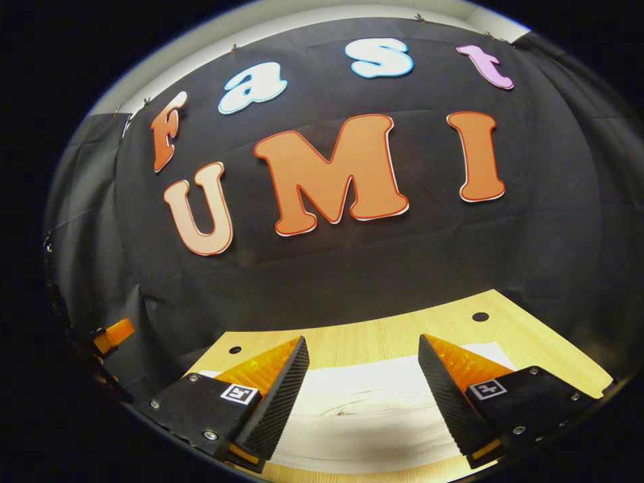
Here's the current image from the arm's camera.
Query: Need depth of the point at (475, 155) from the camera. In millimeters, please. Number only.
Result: 464
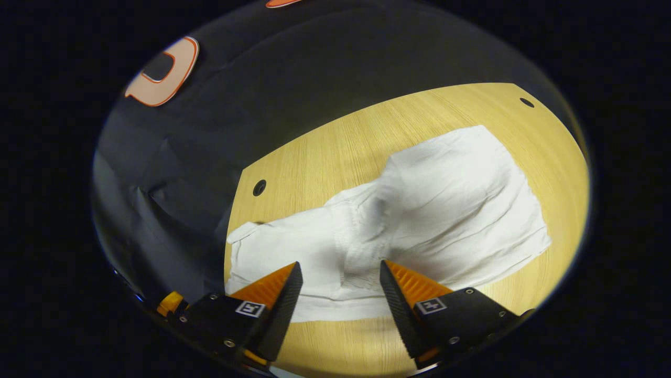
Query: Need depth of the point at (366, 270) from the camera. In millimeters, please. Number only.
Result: 194
